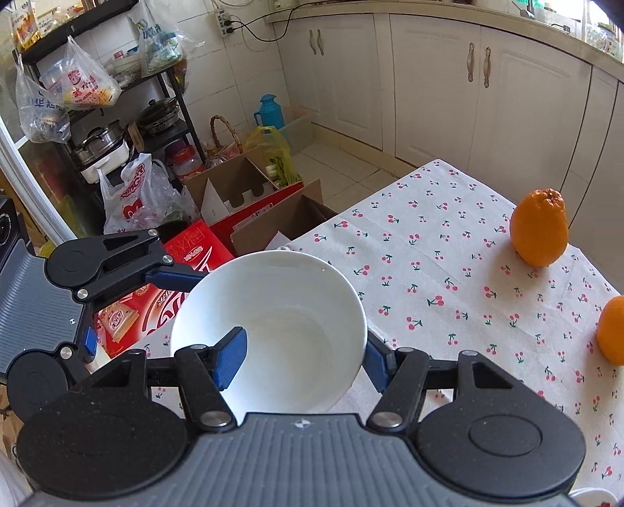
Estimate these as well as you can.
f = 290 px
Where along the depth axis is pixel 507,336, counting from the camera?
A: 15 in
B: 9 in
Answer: B: 9 in
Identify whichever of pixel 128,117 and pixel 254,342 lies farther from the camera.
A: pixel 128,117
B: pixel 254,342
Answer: A: pixel 128,117
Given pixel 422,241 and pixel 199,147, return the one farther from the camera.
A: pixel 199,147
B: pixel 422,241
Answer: A: pixel 199,147
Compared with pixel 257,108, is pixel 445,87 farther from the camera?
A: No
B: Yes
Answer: A: No
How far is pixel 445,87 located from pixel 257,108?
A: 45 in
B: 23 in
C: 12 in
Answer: A: 45 in
